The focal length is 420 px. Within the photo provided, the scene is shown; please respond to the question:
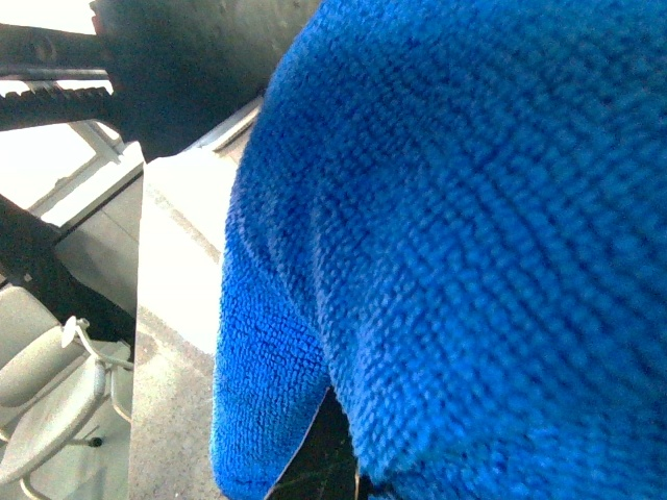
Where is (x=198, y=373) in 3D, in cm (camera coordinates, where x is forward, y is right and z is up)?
(55.4, -18.1, -15.9)

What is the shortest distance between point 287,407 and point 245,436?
21 millimetres

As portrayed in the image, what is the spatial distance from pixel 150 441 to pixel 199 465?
0.11 m

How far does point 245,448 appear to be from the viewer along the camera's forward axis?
0.12 meters

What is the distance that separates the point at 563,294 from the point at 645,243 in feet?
0.05

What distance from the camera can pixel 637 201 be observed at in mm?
63

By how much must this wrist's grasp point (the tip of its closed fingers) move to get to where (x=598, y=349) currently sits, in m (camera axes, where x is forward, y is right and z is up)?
(-0.041, 0.030, 0.009)

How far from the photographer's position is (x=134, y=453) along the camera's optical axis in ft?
1.67

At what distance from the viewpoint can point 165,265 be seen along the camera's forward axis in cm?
87.2

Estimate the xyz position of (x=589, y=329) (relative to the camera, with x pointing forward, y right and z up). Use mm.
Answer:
(59, 37, -11)

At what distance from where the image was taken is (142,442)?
1.695ft

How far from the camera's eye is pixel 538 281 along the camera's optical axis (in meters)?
0.06

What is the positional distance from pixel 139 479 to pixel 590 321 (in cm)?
54.7

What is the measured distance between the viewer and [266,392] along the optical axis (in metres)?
0.11

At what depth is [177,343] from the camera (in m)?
0.64

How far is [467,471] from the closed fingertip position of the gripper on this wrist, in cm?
4.5

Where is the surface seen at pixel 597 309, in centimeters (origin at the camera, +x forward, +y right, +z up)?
(6.0, 3.8, -0.8)

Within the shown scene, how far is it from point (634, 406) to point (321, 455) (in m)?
0.04

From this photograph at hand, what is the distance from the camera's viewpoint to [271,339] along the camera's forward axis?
100 millimetres
